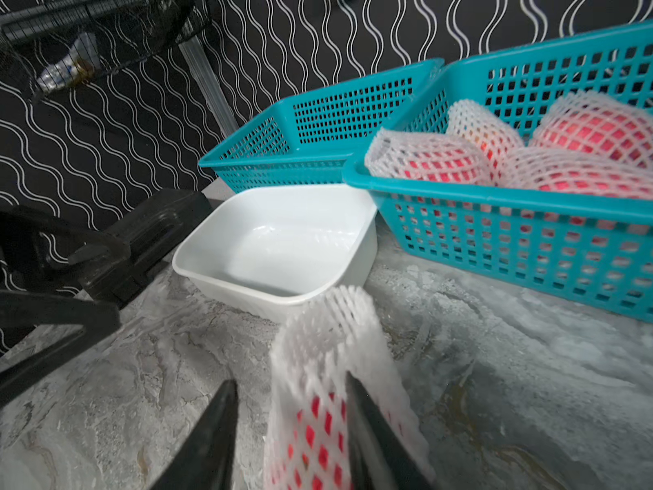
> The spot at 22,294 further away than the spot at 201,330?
no
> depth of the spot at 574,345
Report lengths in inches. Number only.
8.2
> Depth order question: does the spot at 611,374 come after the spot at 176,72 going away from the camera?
no
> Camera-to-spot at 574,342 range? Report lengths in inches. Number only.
8.3
